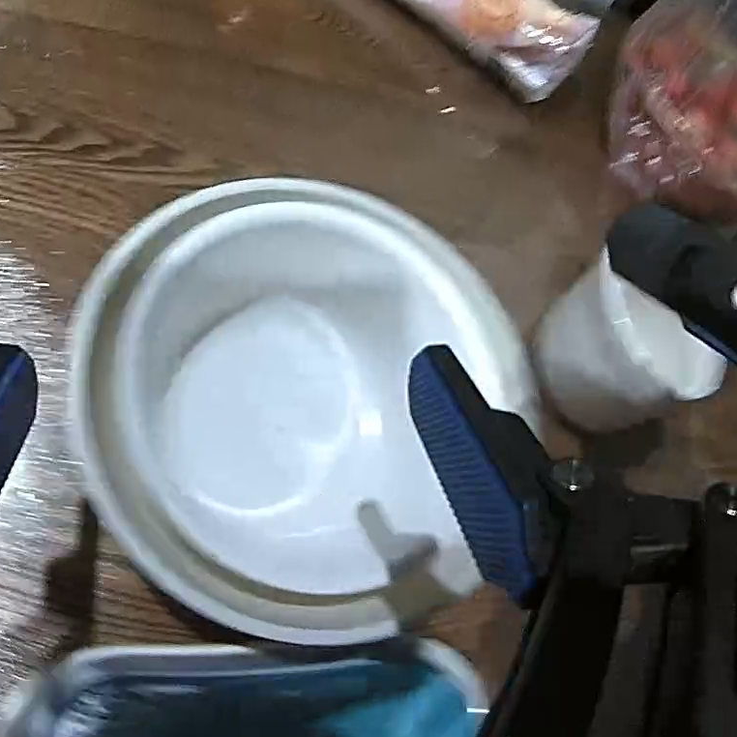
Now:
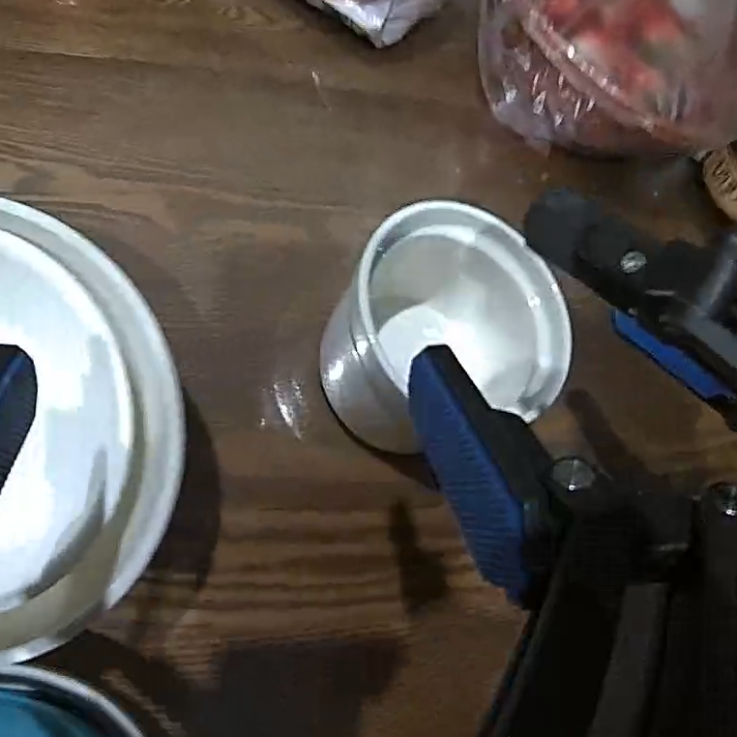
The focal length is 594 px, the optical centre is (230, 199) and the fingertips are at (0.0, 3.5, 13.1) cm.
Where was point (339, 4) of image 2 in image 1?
[507, 62]
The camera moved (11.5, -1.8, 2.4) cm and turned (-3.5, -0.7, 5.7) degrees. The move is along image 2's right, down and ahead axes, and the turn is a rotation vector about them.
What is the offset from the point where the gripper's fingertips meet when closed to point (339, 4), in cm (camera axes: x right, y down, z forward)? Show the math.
Same point in image 1: (507, 62)
Lens distortion: too large to triangulate
Depth by eye ≈ 32.6 cm
Right of the camera ≈ 6.3 cm
Down from the camera ≈ -11.3 cm
Offset = (right, down, depth) - fingertips = (6.3, -11.3, 32.6) - (0.0, 3.5, 13.1) = (6.3, -14.8, 19.5) cm
Would the fingertips close on that exact spot? no
